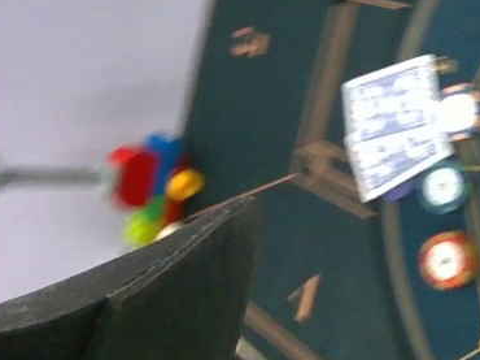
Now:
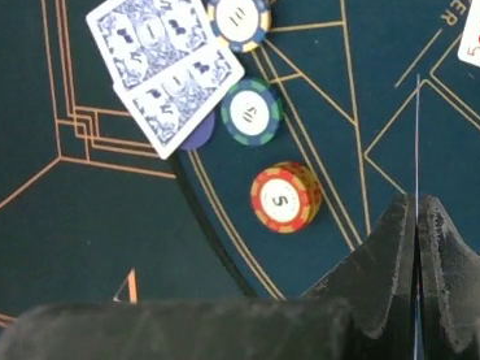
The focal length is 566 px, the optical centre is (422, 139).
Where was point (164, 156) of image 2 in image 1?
[363, 200]
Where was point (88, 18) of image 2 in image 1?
[344, 85]
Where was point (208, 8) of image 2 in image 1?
[440, 99]
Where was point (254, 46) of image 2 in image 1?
[463, 137]
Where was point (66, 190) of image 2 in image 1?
[286, 201]
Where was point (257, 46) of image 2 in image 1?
[465, 137]
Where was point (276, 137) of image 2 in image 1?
[458, 210]
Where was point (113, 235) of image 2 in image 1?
[311, 245]
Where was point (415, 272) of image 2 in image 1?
on the gripper
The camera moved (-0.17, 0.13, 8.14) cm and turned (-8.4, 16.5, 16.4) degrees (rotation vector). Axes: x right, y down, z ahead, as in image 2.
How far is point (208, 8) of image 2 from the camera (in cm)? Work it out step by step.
In image 1: (440, 99)
Lens distortion: small
With the camera's turn undone = (440, 99) rotated by (8.4, -16.5, -16.4) degrees = (249, 32)
Parallax in x = 249 − 208 = 41 px
Pixels from centre = 249 − 422 = -173 px
Depth = (focal length × move right − pixels from centre × move ahead) ÷ parallax = (566 × (-0.17) − (-173) × 8.14) ÷ 41 = (-96.22 − (-1408.22)) ÷ 41 = 1312 ÷ 41 = 32.0 cm
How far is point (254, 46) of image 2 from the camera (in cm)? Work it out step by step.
In image 1: (463, 137)
Lens distortion: small
With the camera's turn undone = (463, 137) rotated by (8.4, -16.5, -16.4) degrees = (285, 65)
Parallax in x = 285 − 254 = 31 px
Pixels from centre = 285 − 422 = -137 px
Depth = (focal length × move right − pixels from centre × move ahead) ÷ parallax = (566 × (-0.17) − (-137) × 8.14) ÷ 31 = (-96.22 − (-1115.18)) ÷ 31 = 1018.96 ÷ 31 = 32.9 cm
